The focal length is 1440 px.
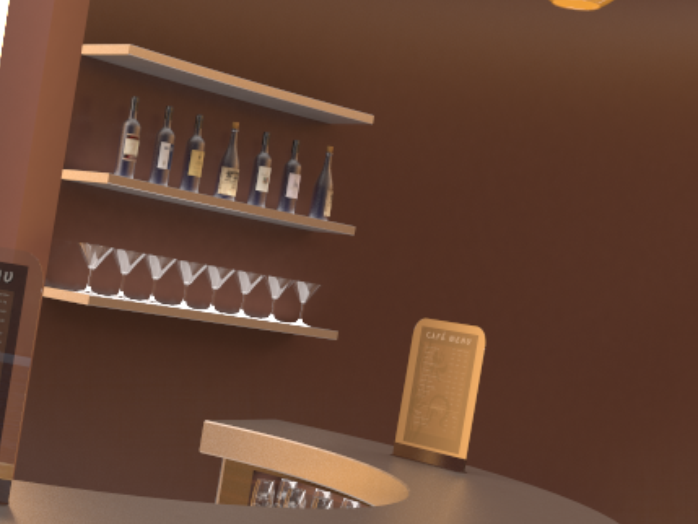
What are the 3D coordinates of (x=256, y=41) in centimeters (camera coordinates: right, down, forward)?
(-37, -86, 569)

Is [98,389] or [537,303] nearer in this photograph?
[98,389]

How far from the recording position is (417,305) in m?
6.35

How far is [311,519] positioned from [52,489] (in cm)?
50

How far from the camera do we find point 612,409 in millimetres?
6953

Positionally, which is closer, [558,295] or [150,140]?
[150,140]

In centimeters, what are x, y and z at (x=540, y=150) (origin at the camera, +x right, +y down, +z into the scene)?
(85, -50, 667)

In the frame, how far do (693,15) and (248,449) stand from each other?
376 cm

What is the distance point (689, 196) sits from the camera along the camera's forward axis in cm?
708

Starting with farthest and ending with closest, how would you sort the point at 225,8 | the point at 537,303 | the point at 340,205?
1. the point at 537,303
2. the point at 340,205
3. the point at 225,8

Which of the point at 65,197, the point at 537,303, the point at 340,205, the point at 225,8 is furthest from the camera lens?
the point at 537,303

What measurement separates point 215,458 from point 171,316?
81 cm

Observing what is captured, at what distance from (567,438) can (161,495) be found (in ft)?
7.07

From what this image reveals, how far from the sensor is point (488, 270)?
6.56 m

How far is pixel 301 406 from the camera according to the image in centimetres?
601

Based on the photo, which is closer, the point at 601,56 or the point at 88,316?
the point at 88,316

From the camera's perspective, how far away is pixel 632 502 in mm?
7026

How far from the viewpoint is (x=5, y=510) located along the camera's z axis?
2.24 metres

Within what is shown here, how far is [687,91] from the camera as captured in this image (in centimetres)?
705

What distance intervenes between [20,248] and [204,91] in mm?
949

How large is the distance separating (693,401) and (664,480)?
1.34 ft

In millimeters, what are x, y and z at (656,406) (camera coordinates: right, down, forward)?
(1448, 689, 7062)

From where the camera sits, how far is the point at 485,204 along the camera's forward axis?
6.53 m
